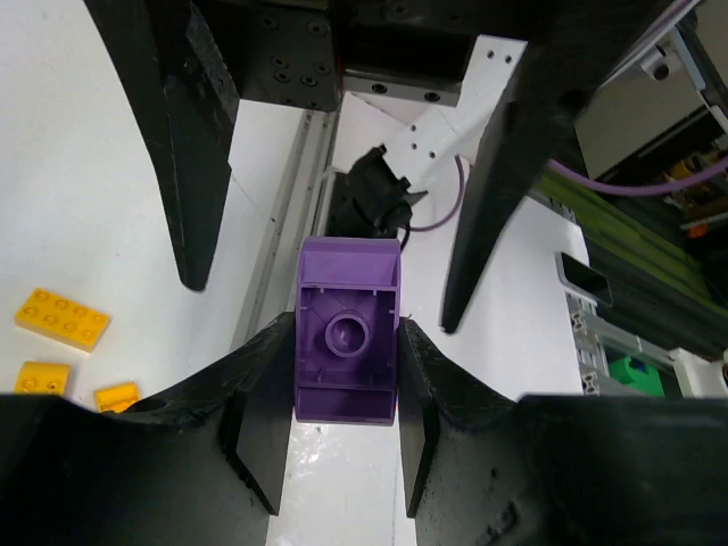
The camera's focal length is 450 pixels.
- If I nudge the yellow brick at x=49, y=315 away from the purple brick at x=347, y=300, which way does it travel in the photo, right or left?
= left
- Were the two exactly the same model, which would appear tinier in this gripper's view, the yellow brick at x=49, y=315 or the purple brick at x=347, y=300?
= the yellow brick
- From which side should air be blown at the yellow brick at x=49, y=315 to move it toward the photo's middle, right or left?
= left
- If a depth map placed the purple brick at x=347, y=300 at the distance where the yellow brick at x=49, y=315 really is, would the mapped distance for the purple brick at x=347, y=300 be too low or too high?
= too high
